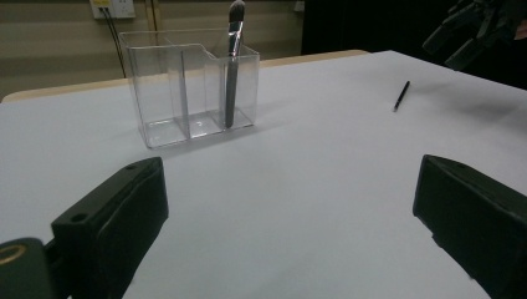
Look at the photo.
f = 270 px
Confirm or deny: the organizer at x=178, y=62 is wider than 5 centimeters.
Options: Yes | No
Yes
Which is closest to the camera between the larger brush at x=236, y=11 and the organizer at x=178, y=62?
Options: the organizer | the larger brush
the organizer
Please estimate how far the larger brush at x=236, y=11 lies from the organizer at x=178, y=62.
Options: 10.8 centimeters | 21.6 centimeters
10.8 centimeters
